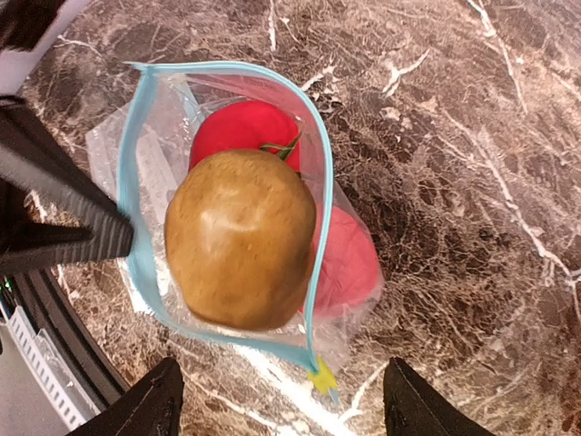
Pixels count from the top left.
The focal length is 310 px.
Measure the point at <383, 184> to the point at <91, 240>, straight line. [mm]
approx. 194 millimeters
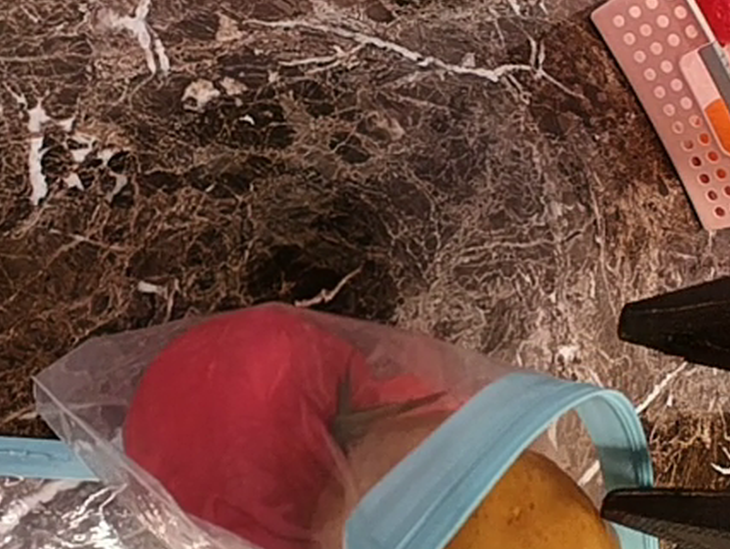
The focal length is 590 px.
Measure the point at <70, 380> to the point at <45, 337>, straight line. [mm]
approx. 21 millimeters
